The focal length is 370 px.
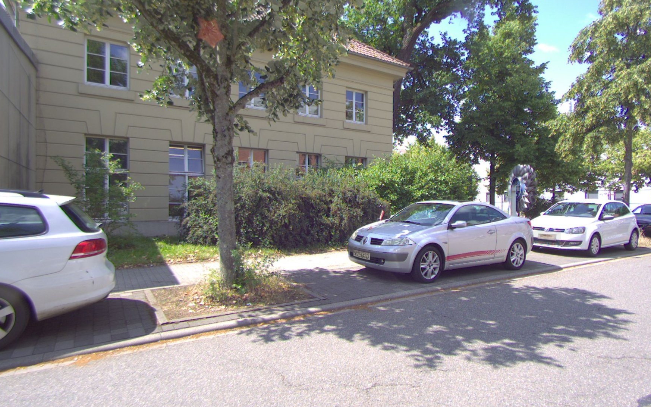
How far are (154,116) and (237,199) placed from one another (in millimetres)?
5816

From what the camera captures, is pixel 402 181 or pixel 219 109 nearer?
pixel 219 109

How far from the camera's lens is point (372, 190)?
11.2m

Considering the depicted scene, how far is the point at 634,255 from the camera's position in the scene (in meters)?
9.64

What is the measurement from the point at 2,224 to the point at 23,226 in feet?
0.58

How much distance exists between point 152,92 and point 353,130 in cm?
1220

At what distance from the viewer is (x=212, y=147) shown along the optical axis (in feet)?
17.0

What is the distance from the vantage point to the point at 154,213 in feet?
42.6

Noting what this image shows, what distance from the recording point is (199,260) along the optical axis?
777 centimetres

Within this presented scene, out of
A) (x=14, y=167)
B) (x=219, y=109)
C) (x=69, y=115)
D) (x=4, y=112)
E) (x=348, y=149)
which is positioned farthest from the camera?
(x=348, y=149)

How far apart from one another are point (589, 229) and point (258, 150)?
13227 millimetres

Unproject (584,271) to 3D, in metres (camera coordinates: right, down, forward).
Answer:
(5.28, 1.33, 7.55)

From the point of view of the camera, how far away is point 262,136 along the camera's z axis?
15.0m

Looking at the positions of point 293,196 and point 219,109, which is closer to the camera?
point 219,109

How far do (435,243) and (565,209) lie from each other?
7.63 meters

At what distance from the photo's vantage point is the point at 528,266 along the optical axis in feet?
25.6

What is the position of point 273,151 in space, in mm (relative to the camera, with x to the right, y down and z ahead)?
(-2168, -2086, 15343)

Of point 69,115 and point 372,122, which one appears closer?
point 69,115

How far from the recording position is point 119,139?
14534 millimetres

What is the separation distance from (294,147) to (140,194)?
632 cm

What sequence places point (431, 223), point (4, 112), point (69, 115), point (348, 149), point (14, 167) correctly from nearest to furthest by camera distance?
1. point (431, 223)
2. point (4, 112)
3. point (14, 167)
4. point (69, 115)
5. point (348, 149)

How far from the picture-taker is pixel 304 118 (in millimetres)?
16071

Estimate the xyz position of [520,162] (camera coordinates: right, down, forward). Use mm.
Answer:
(11548, -2350, 21821)
